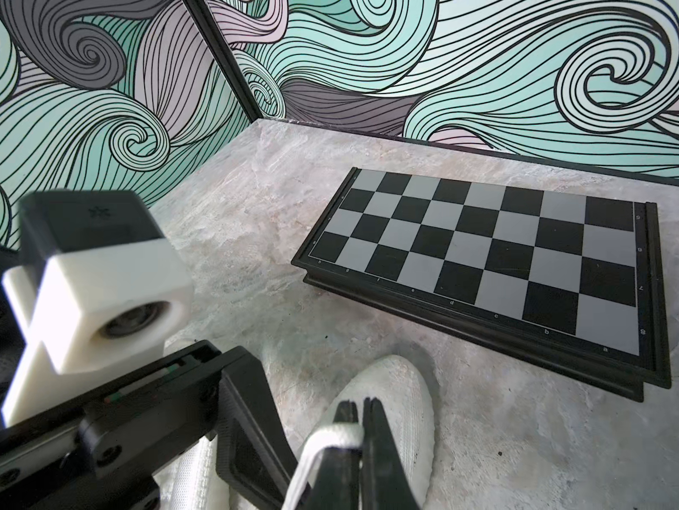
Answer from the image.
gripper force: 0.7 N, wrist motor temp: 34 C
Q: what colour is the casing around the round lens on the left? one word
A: White
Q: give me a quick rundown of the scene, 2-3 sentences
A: A black-framed chessboard with no pieces on it sits on a mottled grey surface. Behind it are panels with a swirling wave pattern in teal, white, grey and pale pink. Gripper fingers at the bottom are at a thin white loop, next to a rounded white textured object.
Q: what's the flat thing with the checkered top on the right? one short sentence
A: It's a chessboard.
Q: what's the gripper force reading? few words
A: 0.7 N
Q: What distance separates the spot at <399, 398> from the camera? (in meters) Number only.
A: 0.236
